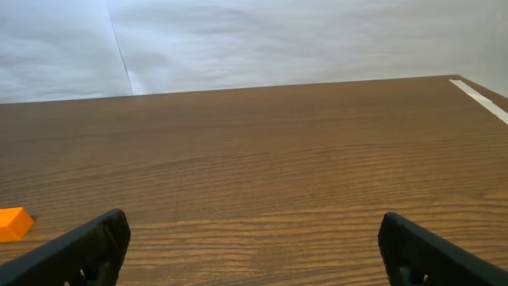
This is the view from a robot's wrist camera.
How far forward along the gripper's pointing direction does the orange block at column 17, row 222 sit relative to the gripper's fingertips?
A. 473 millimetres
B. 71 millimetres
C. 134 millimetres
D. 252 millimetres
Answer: C. 134 millimetres
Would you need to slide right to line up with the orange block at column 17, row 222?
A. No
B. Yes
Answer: A. No
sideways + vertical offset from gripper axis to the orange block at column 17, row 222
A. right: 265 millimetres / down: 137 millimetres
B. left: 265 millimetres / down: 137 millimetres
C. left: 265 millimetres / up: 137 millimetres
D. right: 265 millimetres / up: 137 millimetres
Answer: B. left: 265 millimetres / down: 137 millimetres
